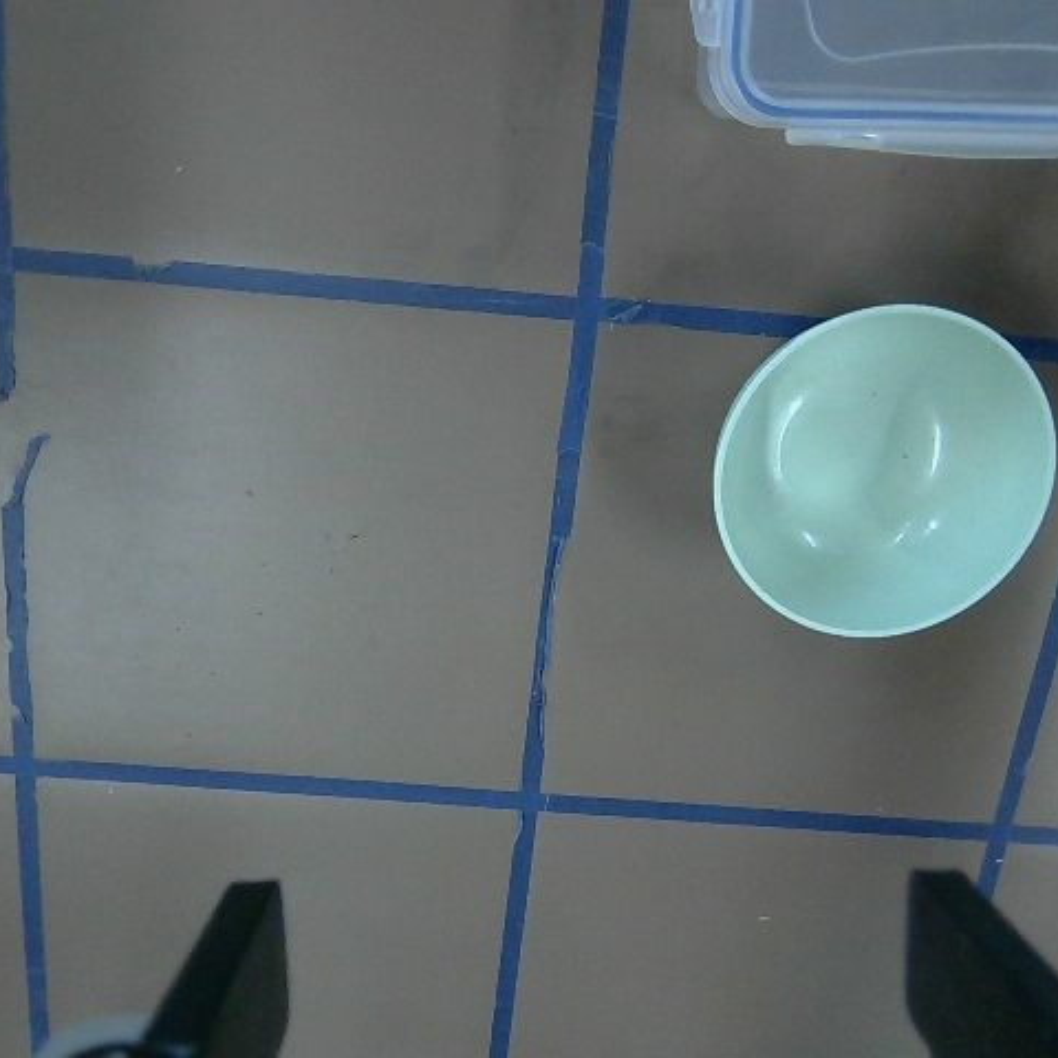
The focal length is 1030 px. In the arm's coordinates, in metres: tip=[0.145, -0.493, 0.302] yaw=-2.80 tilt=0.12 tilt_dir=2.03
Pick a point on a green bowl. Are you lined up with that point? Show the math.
Green bowl: at (889, 450)
Going straight down, the gripper lands at: (529, 499)
Gap right in the image: about 0.159 m
Gap up in the image: about 0.019 m
Image right, in the arm's axes = (cos(yaw), sin(yaw)) = (cos(-2.80), sin(-2.80)) = (-0.942, -0.335)
Image up, in the arm's axes = (-sin(yaw), cos(yaw)) = (0.335, -0.942)
Move = gap right * image right + gap up * image up = 0.159 * (-0.942, -0.335) + 0.019 * (0.335, -0.942) = (-0.143, -0.071) m
Goal = tip + move = (0.145, -0.493) + (-0.143, -0.071) = (0.002, -0.564) m
Length of the move = sqrt((-0.143)^2 + (-0.071)^2) = 0.160 m
Lined up (within 0.02 m)? 0.160 >= 0.02, so no
